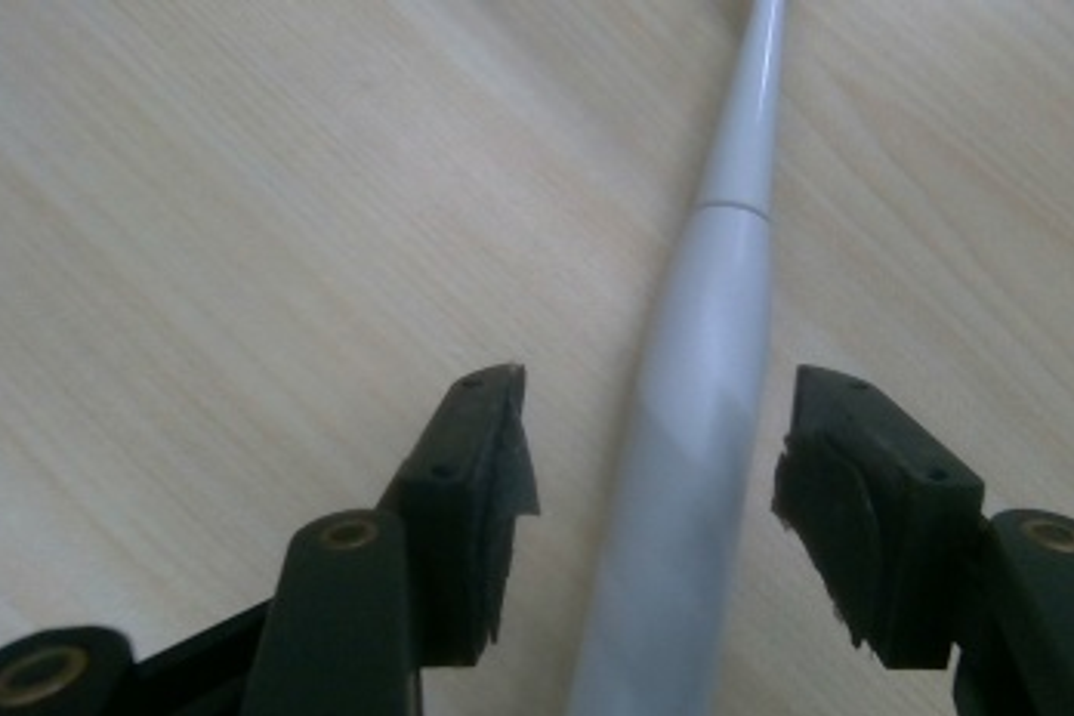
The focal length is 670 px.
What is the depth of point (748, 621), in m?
0.14
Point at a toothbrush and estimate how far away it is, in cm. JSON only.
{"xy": [646, 658], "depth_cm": 10.6}
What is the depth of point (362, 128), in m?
0.15
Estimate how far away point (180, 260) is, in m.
0.14
